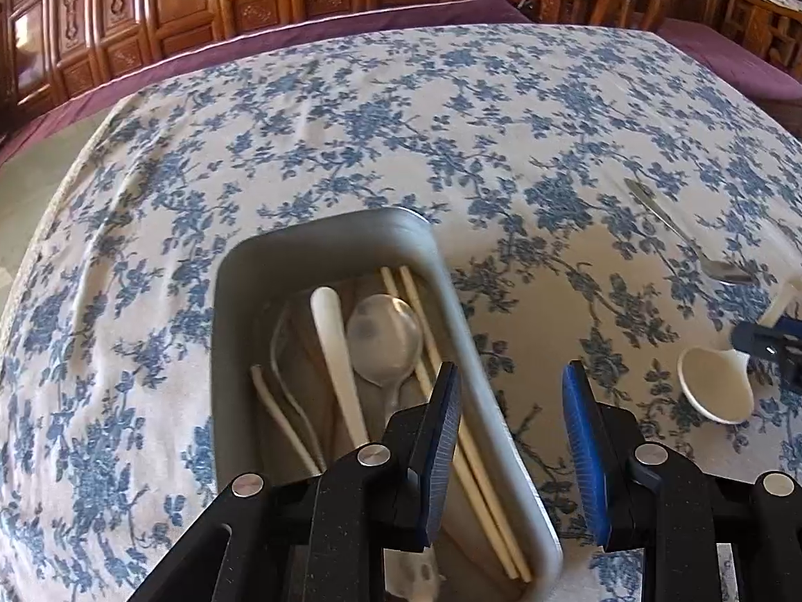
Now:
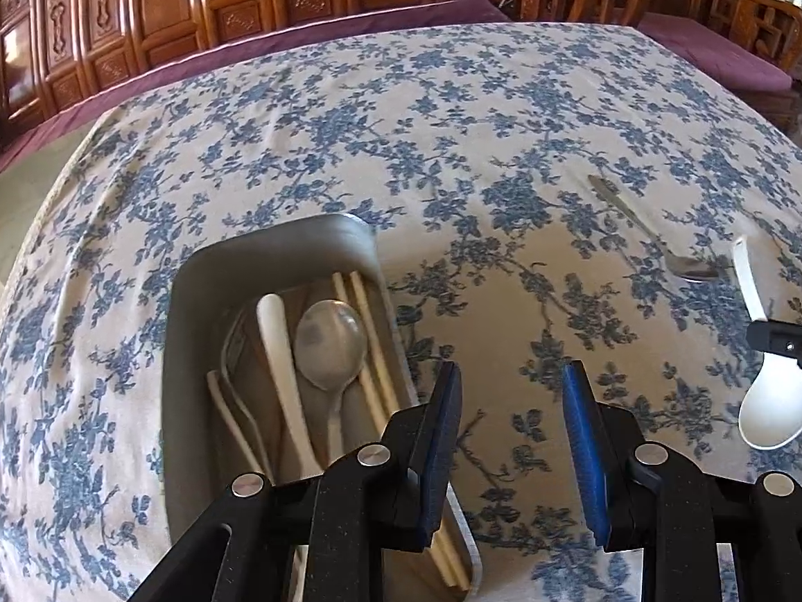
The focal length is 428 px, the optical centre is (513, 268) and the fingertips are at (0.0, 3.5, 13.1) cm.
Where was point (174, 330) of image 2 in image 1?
[218, 323]
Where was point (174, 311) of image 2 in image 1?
[218, 304]
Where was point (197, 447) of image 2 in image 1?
[242, 445]
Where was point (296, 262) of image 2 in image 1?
[342, 256]
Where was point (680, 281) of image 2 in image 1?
[715, 283]
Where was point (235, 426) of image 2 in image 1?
[285, 423]
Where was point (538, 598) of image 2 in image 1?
[595, 586]
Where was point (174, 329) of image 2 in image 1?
[218, 322]
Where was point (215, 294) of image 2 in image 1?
[258, 286]
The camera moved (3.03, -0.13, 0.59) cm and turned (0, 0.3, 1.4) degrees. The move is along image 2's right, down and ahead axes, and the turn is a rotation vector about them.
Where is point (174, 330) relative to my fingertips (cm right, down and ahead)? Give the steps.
In image 1: (218, 323)
Lens distortion: too large to triangulate
Estimated depth ≈ 16.7 cm
Right of the camera ≈ -17.5 cm
Down from the camera ≈ 3.2 cm
From the fingertips = (right, down, depth) − fingertips = (-17.5, 3.2, 16.7) − (0.0, 3.5, 13.1) = (-17.5, -0.3, 3.6) cm
Between the fingers? no
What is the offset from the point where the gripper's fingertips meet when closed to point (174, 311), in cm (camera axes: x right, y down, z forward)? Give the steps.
In image 1: (218, 304)
Lens distortion: too large to triangulate
Estimated depth ≈ 17.2 cm
Right of the camera ≈ -17.9 cm
Down from the camera ≈ 2.3 cm
From the fingertips = (right, down, depth) − fingertips = (-17.9, 2.3, 17.2) − (0.0, 3.5, 13.1) = (-17.9, -1.2, 4.1) cm
Between the fingers? no
